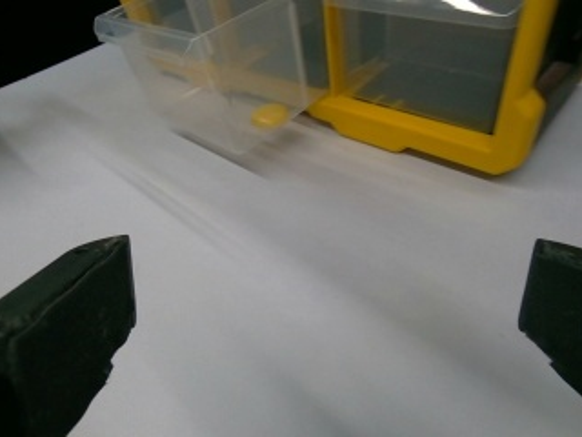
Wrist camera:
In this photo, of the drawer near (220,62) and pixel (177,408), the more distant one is the drawer near (220,62).
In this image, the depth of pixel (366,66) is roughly 27.0 cm.
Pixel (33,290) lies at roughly 6.3 cm from the camera.
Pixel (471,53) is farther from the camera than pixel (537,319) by 13.2 cm.
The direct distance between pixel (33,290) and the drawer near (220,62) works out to 18.7 cm.
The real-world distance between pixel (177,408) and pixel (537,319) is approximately 15.0 cm.
